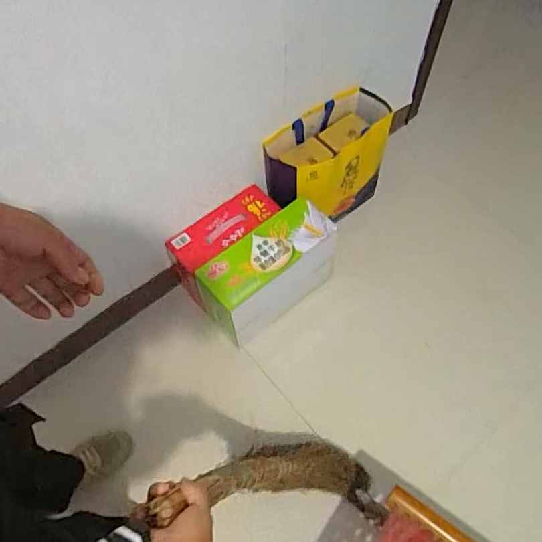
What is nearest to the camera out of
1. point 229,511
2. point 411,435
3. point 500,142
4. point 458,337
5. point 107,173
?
point 107,173

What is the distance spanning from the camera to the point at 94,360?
1246 millimetres

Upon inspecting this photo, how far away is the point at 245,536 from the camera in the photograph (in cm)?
107.1

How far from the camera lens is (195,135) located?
102.4 cm

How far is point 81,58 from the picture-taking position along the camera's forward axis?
0.74 m

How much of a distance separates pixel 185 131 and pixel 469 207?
100.6 cm

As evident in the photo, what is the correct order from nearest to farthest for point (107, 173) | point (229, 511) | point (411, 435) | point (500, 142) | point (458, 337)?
point (107, 173) → point (229, 511) → point (411, 435) → point (458, 337) → point (500, 142)

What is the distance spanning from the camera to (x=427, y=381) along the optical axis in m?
1.27

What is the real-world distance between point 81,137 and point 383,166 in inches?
41.03

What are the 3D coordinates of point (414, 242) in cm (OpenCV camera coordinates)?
(44.9, -8.9, 150.9)

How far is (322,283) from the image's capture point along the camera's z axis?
4.407 feet

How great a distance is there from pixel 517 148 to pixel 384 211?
0.61 meters

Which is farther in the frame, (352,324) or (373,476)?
(352,324)

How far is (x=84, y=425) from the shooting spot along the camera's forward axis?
3.766 feet

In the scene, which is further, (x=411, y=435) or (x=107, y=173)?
(x=411, y=435)

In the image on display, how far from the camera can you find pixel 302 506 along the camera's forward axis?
1.09 metres

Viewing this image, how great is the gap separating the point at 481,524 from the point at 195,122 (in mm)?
1181

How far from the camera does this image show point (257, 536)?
1071 millimetres

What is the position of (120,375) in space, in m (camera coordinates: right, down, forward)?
(-0.382, 0.264, 1.227)

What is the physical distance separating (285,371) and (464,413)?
45.8 centimetres

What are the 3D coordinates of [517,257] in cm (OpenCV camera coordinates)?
(76.9, -4.1, 150.6)

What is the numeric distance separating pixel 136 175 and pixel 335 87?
56.8 centimetres

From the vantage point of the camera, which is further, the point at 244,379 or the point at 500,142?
the point at 500,142
